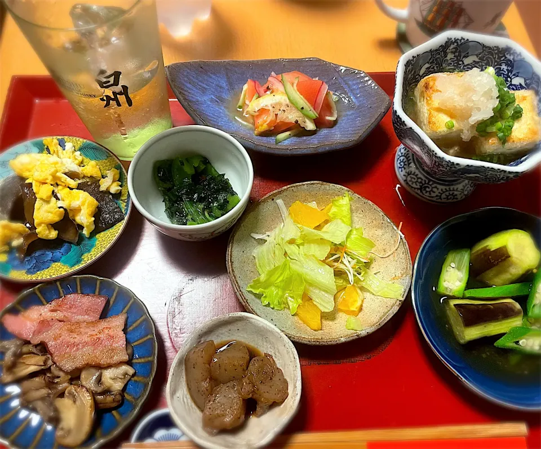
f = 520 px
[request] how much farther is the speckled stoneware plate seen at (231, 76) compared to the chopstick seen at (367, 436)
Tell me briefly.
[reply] 120 mm more distance.
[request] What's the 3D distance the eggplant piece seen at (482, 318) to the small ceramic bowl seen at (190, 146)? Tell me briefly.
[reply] Somewhere around 216 mm.
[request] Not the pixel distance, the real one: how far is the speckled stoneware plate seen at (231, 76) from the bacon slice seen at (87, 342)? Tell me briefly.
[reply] 232 mm
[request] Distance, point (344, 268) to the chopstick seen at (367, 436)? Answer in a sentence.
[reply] The distance is about 103 mm.
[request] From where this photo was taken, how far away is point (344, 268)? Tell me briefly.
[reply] 341 mm from the camera.
